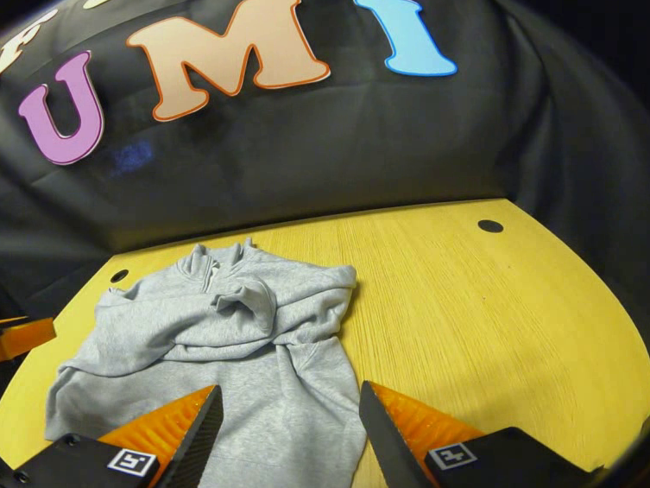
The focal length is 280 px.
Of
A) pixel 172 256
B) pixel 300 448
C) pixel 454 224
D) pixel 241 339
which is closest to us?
pixel 300 448

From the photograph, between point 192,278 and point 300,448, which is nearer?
point 300,448

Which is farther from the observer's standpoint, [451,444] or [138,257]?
[138,257]

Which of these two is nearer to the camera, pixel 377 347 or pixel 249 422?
pixel 249 422

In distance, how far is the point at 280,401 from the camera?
233 millimetres

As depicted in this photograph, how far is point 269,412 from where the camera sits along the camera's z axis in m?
0.22

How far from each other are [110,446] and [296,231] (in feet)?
1.84

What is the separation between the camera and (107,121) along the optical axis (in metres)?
0.42

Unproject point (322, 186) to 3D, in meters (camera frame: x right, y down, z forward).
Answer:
(-0.003, -0.143, 0.592)

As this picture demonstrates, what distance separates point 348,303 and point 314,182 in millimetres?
339

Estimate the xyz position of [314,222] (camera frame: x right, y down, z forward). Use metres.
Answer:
(-0.022, -0.056, 0.626)

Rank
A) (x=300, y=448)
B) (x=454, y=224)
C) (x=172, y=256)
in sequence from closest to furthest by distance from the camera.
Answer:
(x=300, y=448)
(x=454, y=224)
(x=172, y=256)

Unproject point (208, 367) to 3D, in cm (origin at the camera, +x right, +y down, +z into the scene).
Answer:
(-13.7, 16.6, 27.8)

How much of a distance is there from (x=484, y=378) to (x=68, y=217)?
0.92 meters

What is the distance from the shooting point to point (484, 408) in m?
0.19

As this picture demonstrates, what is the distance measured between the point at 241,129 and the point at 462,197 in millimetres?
525

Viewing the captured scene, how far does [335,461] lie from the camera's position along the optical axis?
0.17 metres

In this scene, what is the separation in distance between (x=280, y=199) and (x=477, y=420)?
573 mm

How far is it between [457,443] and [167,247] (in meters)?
0.74

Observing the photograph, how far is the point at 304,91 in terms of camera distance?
0.48m

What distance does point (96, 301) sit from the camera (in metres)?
0.46

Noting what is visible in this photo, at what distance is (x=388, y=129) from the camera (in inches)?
20.60

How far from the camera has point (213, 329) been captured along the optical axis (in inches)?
11.45
